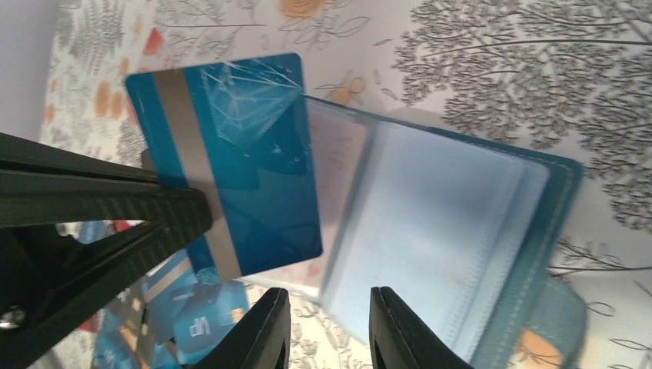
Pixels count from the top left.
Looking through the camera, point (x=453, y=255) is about 12.7 cm away.
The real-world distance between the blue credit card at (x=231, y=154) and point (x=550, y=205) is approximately 11.3 cm.
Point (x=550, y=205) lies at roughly 11.6 cm from the camera.
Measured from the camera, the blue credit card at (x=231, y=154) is 11.3 cm away.
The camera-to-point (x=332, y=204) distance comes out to 16.3 cm.
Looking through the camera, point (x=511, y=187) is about 11.7 cm away.
